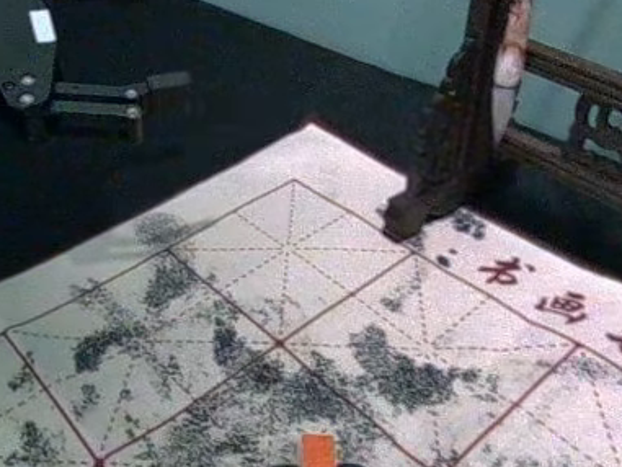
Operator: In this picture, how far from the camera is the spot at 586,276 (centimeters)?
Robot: 33.5 cm
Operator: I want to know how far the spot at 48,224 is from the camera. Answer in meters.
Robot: 0.387 m
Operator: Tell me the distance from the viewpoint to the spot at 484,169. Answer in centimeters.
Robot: 36.3 cm
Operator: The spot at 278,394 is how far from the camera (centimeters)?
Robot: 28.5 cm
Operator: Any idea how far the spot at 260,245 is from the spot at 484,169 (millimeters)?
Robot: 132 mm
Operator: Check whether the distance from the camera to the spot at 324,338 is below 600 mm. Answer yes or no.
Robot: Yes
